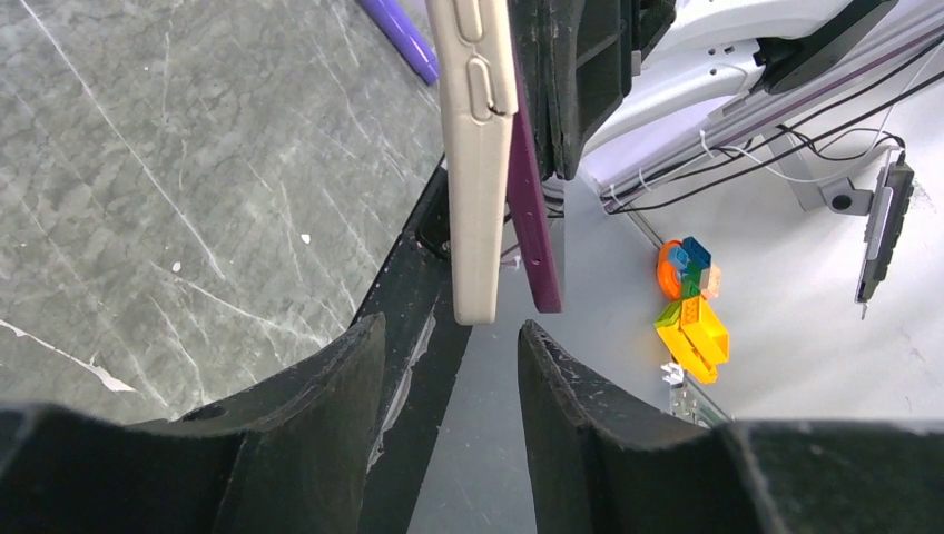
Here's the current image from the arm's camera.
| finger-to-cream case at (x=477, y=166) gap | 6.8 centimeters |
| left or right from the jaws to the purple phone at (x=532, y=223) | right |
